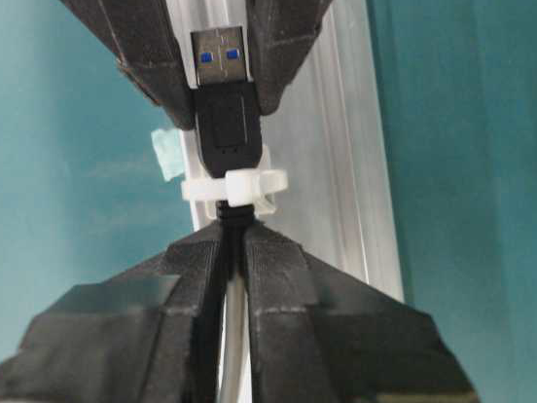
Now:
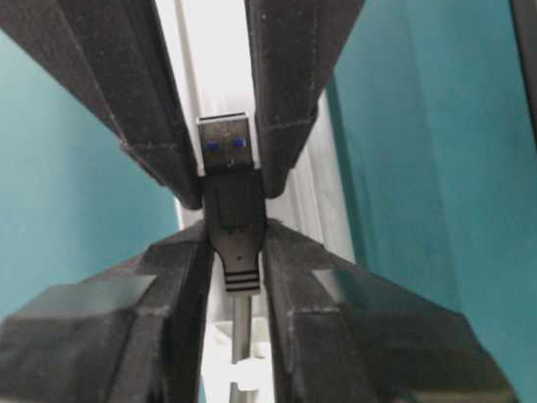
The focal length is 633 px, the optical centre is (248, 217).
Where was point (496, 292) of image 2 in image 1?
[536, 125]
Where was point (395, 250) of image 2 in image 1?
[422, 73]
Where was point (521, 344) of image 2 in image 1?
out of view
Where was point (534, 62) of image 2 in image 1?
out of view
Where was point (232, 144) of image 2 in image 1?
moved
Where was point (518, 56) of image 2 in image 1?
out of view
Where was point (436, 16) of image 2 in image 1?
out of view
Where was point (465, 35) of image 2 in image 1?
out of view
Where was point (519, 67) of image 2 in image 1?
out of view
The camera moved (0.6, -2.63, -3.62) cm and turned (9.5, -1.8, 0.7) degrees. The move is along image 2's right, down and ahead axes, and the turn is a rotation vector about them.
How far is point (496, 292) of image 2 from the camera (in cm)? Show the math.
Match in image 1: (536, 125)
Lens distortion: small
Without the rotation = (536, 125) rotated by (-9.5, 1.8, -0.7) degrees = (557, 226)
Disparity in y = 226 - 292 = -66 px
Pixels from centre = 226 - 217 = 9 px
Depth = (focal length * move down - pixels from centre * move ahead) / disparity = (633 * (-2.63) - 9 * (-3.62)) / (-66) = (-1664.79 - (-32.58)) / (-66) = -1632.21 / (-66) = 24.7 cm
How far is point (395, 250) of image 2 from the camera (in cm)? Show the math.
Match in image 1: (422, 73)
Lens distortion: small
Without the rotation = (422, 73) rotated by (-9.5, 1.8, -0.7) degrees = (438, 177)
Disparity in y = 177 - 250 = -73 px
Pixels from centre = 177 - 217 = -40 px
Depth = (focal length * move down - pixels from centre * move ahead) / disparity = (633 * (-2.63) - (-40) * (-3.62)) / (-73) = (-1664.79 - 144.8) / (-73) = -1809.59 / (-73) = 24.8 cm
